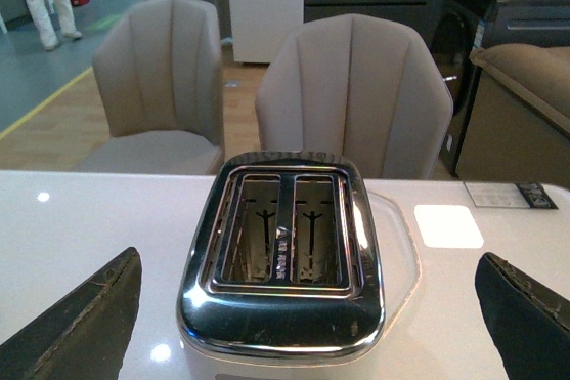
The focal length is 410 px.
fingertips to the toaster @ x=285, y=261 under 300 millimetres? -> yep
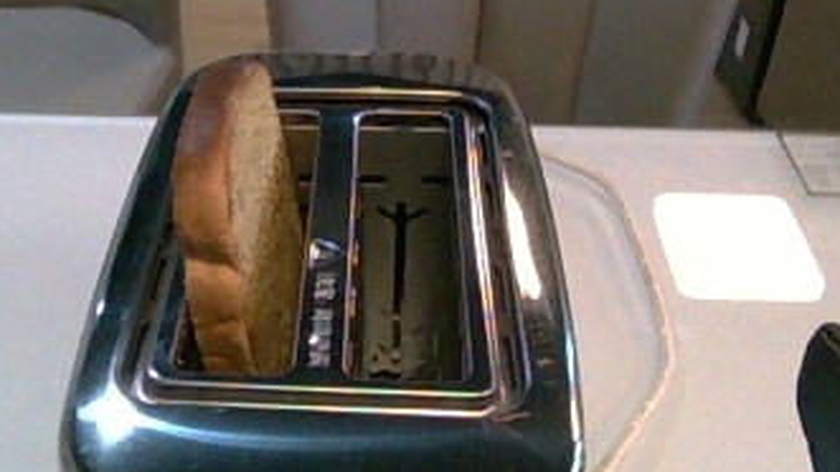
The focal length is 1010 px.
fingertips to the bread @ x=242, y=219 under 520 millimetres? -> yep
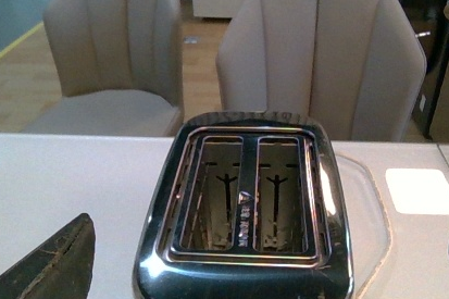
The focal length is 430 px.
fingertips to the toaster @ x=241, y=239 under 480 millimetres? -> yep
